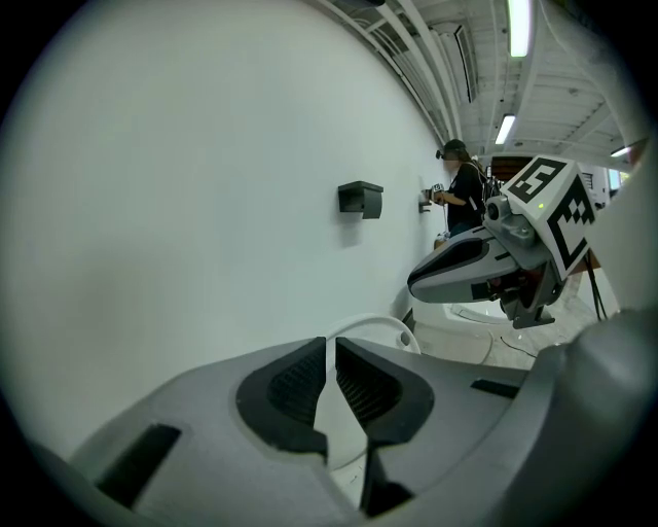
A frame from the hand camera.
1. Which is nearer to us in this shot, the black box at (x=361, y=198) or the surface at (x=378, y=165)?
The black box at (x=361, y=198).
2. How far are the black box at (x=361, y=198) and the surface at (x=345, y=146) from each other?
Approx. 26.9 centimetres.
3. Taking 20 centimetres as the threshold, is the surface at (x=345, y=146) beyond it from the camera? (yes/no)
Yes.
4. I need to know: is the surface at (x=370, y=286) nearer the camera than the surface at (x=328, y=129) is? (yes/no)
No.
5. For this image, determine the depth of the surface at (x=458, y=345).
Approx. 76.4 centimetres.
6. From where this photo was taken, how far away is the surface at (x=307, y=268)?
Approx. 51.2 centimetres.
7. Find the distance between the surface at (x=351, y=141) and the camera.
Approx. 58.4 centimetres.
